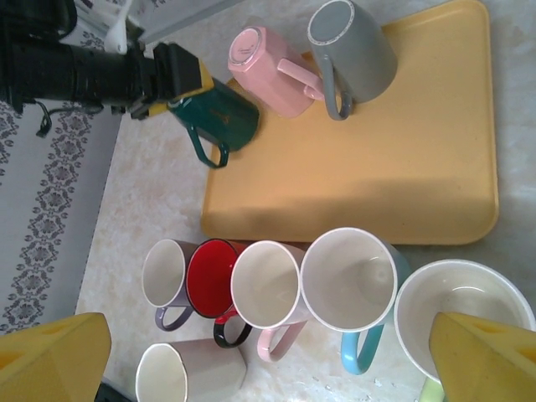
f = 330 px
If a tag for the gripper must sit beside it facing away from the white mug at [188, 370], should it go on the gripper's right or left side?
right
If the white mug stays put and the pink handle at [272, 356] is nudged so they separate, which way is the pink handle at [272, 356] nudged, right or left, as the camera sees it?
right
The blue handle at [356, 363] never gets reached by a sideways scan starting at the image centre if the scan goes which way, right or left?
left
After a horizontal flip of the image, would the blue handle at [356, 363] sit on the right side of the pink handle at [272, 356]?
no
